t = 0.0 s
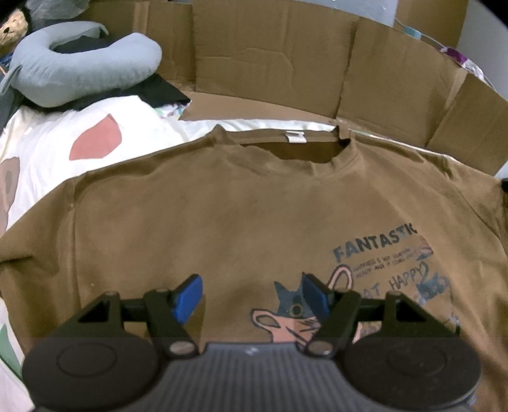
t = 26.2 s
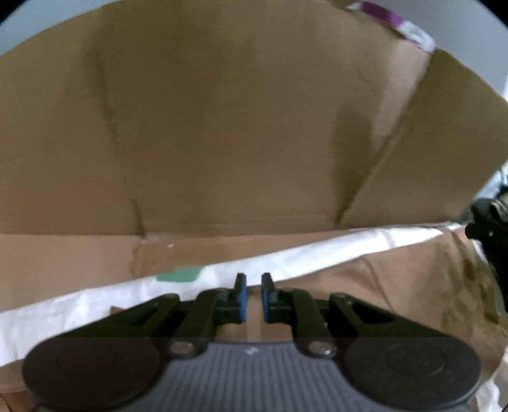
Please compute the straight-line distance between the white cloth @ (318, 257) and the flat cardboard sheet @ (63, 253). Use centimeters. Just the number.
26.5
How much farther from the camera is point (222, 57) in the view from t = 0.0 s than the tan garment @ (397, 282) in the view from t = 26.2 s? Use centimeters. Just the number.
18.9
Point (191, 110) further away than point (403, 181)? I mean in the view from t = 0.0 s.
yes
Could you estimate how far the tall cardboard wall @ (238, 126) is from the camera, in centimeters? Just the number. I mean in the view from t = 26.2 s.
15.5
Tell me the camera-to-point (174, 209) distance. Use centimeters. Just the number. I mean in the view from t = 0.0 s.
21.5
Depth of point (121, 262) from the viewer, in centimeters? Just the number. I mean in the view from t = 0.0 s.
17.3
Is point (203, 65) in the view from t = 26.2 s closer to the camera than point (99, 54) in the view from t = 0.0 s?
yes
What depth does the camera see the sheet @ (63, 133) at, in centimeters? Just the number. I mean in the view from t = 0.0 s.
21.1
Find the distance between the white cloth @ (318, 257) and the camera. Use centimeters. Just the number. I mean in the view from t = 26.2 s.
20.5
